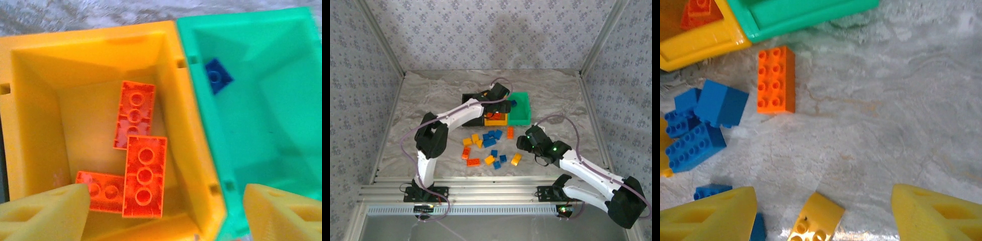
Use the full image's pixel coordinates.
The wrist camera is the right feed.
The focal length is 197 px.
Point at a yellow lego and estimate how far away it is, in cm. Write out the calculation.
Position in the image: (816, 218)
Edges: (799, 214), (834, 231)
Span in the image = √((834 - 799)² + (231 - 214)²) = 39 px
True span ≈ 3.2 cm
Depth = focal length · true span / span in the image = 197 · 3.2 / 39 = 16.2 cm
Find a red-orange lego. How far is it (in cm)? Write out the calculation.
Position in the image: (776, 79)
Edges: (757, 80), (794, 80)
Span in the image = 794 - 757 = 37 px
True span ≈ 3.6 cm
Depth = focal length · true span / span in the image = 197 · 3.6 / 37 = 19.2 cm
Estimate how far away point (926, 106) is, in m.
0.159
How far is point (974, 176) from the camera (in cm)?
14.4
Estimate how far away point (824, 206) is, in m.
0.166
